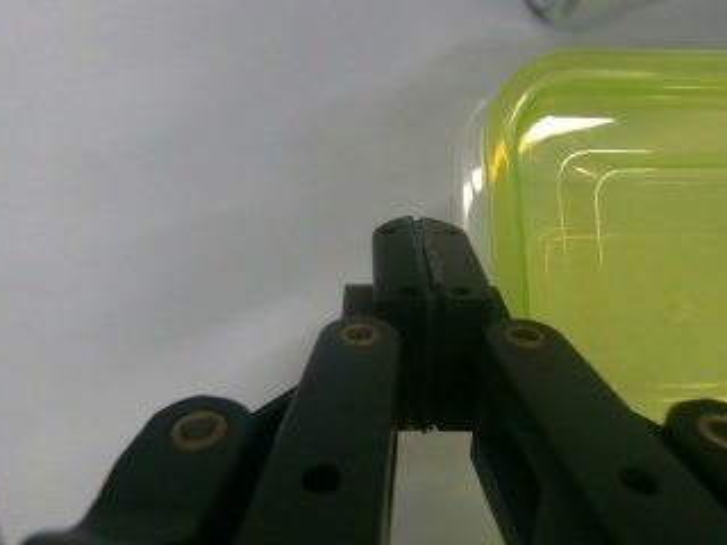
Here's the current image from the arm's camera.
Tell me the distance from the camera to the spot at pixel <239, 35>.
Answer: ~14.9 cm
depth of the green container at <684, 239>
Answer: ~14.7 cm
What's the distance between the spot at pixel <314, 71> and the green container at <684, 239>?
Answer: ~12.4 cm
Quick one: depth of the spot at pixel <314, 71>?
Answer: ~14.8 cm
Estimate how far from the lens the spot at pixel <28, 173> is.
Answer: ~13.9 cm
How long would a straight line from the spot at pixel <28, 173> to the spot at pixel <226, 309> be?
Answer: ~6.8 cm
